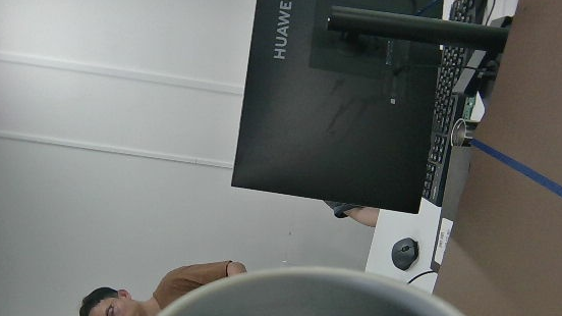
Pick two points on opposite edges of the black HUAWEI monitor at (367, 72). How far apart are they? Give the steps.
Physical size ≈ 31.7 cm
Edges: (248, 57), (436, 82)
Size in the image = sqrt((436 - 248)^2 + (82 - 57)^2) = 190 px
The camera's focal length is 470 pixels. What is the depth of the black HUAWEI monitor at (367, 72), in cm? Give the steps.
Depth = focal length * physical size / size in the image = 470 * 31.7 / 190 = 78.4 cm
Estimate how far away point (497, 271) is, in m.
0.586
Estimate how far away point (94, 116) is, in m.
2.582
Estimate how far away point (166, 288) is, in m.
2.047
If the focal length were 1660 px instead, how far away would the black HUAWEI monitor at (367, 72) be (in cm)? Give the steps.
Depth = focal length * physical size / size in the image = 1660 * 31.7 / 190 = 277.0 cm
